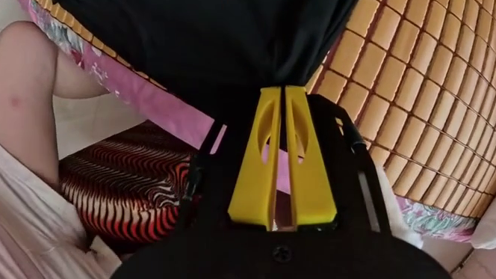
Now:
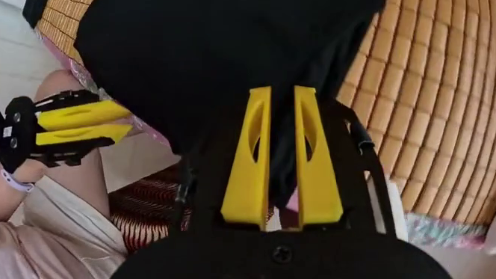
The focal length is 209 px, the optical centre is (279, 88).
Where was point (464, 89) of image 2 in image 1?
[485, 75]
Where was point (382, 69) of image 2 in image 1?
[414, 31]
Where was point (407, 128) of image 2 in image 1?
[431, 107]
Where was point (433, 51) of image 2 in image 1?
[464, 27]
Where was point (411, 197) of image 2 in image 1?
[423, 185]
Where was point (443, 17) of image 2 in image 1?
out of view
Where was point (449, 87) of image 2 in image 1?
[474, 69]
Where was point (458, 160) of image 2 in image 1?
[470, 150]
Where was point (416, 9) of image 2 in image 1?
out of view
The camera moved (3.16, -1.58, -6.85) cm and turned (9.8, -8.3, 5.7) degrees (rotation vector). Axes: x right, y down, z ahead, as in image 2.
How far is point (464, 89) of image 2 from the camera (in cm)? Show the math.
In image 1: (485, 75)
Lens distortion: too large to triangulate
Depth by eye ≈ 21.2 cm
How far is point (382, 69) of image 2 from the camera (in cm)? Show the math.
In image 1: (414, 31)
Lens distortion: too large to triangulate
Depth by eye ≈ 23.7 cm
